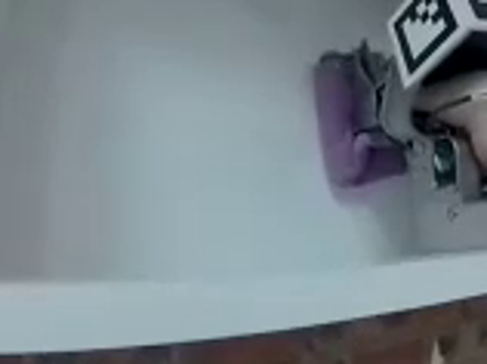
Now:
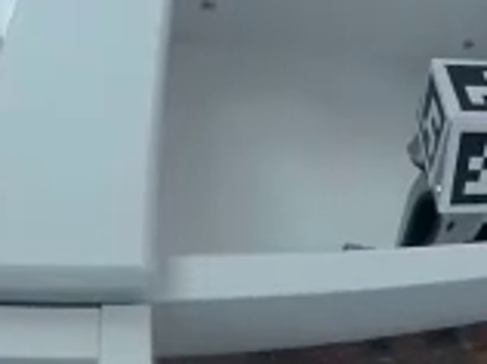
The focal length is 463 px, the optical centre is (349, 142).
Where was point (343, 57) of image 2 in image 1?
out of view
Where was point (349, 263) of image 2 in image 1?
[145, 307]
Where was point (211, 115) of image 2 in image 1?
[74, 1]
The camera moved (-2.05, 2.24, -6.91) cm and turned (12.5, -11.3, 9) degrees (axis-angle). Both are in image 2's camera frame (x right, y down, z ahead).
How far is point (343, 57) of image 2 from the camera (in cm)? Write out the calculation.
Match in image 1: out of view, so can't triangulate
Estimated depth ~ 54.7 cm
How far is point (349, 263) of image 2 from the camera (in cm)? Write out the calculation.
Match in image 1: (145, 307)
Lens distortion: too large to triangulate
Estimated depth ~ 16.7 cm
